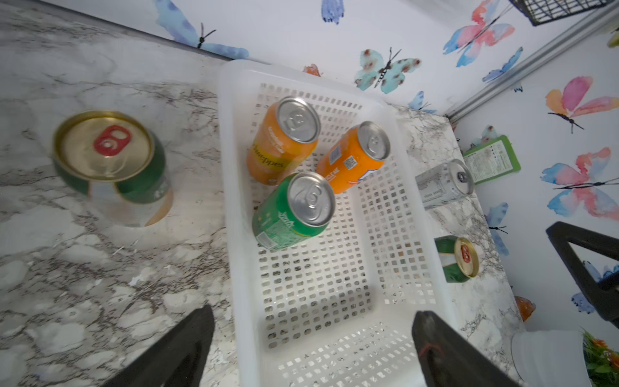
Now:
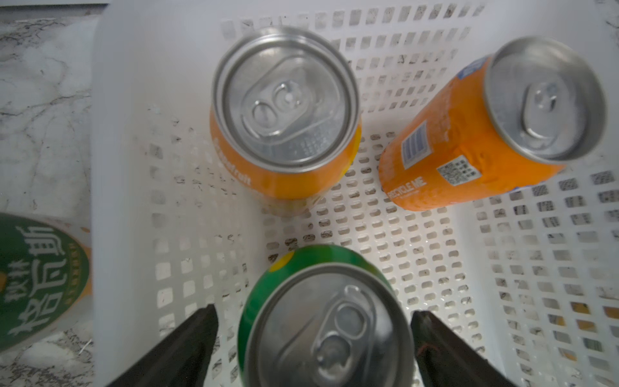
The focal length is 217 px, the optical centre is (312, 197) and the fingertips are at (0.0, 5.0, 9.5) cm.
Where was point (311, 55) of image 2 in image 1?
[306, 109]
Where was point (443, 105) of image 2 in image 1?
[345, 138]
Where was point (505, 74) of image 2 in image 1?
[363, 131]
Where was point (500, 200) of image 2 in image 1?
[367, 184]
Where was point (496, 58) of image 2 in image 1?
[361, 125]
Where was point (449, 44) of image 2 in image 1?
[349, 117]
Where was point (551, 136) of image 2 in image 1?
[376, 152]
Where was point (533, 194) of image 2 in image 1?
[377, 180]
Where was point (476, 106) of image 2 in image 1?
[355, 138]
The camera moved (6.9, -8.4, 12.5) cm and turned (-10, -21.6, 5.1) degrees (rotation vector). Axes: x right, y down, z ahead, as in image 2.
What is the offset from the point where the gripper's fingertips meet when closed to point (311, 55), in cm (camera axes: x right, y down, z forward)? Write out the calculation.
In image 1: (306, 109)
Lens distortion: small
Without the rotation = (306, 109) rotated by (10, 21.6, -5.1) degrees = (383, 51)
Parallax in x = 383 - 311 = 72 px
Pixels from centre = 383 - 312 = 71 px
Depth = (focal length × move right - pixels from centre × move ahead) / parallax = (217 × 6.9 - 71 × 12.5) / 72 = (1497.3 - 887.5) / 72 = 609.8 / 72 = 8.5 cm
Right of the camera ≈ 0.0 cm
Down from the camera ≈ -5.2 cm
From the fingertips = (right, down, depth) - fingertips = (0.0, -5.2, 8.5) - (0.0, 5.0, 9.5) = (0.0, -10.2, -1.0) cm
Is that point where the fingertips would close? no
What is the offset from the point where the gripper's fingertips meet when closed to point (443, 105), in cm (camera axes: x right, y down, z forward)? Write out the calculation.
In image 1: (345, 138)
Lens distortion: small, but non-square pixels can throw off triangulation
Estimated depth ≈ 10.9 cm
Right of the camera ≈ 6.6 cm
Down from the camera ≈ -4.3 cm
From the fingertips = (right, down, depth) - fingertips = (6.6, -4.3, 10.9) - (0.0, 5.0, 9.5) = (6.6, -9.3, 1.4) cm
Is that point where the fingertips would close? no
